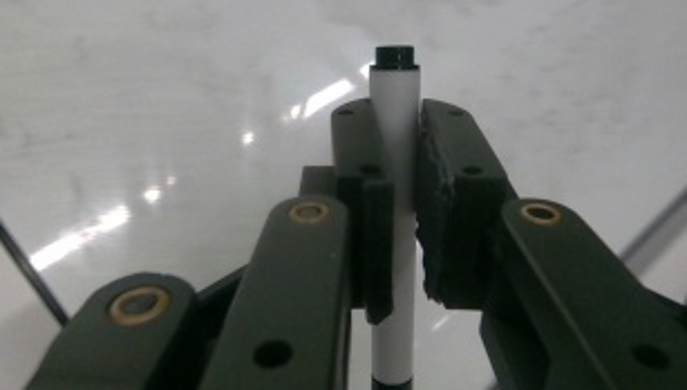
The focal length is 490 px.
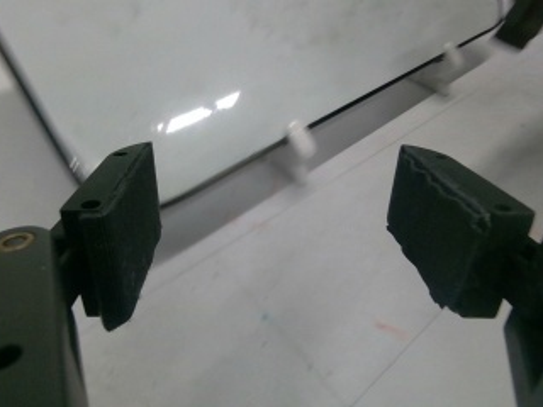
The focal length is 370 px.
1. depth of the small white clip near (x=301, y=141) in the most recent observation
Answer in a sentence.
The camera is 20.6cm from the small white clip near (x=301, y=141) in the most recent observation.
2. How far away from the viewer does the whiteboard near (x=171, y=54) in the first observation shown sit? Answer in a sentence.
It's about 16.6cm away.
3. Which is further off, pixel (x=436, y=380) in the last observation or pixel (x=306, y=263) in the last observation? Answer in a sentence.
Pixel (x=306, y=263) in the last observation, it's more distant.
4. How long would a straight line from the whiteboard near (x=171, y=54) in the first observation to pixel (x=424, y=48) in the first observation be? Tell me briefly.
Approximately 9.6cm.
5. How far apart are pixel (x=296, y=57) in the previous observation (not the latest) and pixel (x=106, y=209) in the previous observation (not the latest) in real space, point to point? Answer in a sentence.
That's roughly 8.3cm.
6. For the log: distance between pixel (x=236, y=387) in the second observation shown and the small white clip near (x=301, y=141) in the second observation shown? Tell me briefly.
About 12.7cm.
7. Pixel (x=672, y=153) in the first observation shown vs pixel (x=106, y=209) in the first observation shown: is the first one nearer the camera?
no
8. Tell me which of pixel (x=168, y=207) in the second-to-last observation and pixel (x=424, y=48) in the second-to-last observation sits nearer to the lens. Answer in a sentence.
Pretty sure it's pixel (x=168, y=207) in the second-to-last observation.
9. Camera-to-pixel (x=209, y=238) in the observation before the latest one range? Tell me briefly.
Close to 16.2cm.
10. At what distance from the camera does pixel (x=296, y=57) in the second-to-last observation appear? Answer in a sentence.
Its depth is about 17.9cm.
